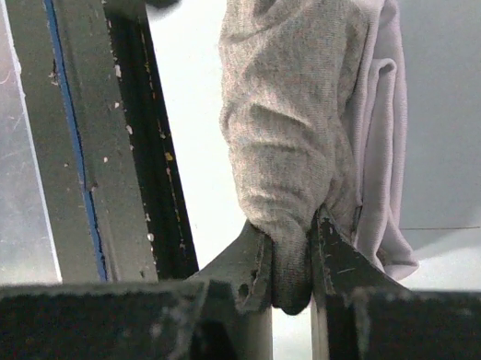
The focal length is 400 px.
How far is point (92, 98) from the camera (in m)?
0.256
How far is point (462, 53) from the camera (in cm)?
13.5
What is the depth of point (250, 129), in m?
0.116
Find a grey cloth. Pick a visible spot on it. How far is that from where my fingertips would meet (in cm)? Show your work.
Where the fingertips would meet: at (294, 213), depth ≈ 14.9 cm
Grey cloth: at (294, 25), depth ≈ 11.2 cm
Ahead = object depth - fingertip depth = 11.2 - 14.9 = -3.7 cm
Right of the fingertips ≈ 0.0 cm
Down from the fingertips ≈ -5.7 cm
Total distance = √(ahead² + right² + down²) = √((-3.7)² + 0.0² + (-5.7)²) = 6.8 cm
